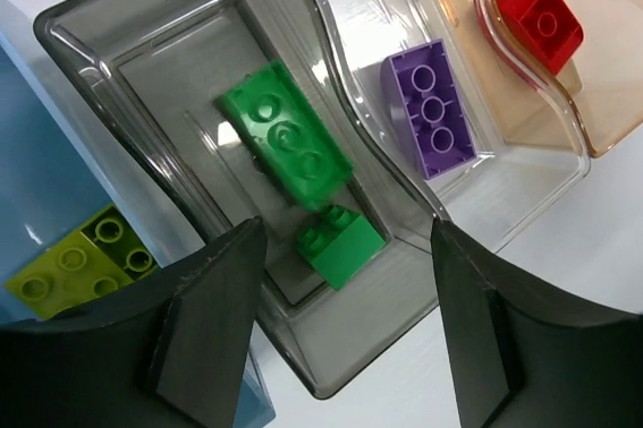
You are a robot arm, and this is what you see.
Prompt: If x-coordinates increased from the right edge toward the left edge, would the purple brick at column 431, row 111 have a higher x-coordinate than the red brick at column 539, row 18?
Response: yes

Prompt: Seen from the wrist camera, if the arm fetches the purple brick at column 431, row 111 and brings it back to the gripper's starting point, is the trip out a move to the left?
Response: no

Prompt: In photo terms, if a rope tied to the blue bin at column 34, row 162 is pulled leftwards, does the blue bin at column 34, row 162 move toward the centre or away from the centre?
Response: away from the centre

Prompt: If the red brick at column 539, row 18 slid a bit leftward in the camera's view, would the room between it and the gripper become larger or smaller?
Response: smaller

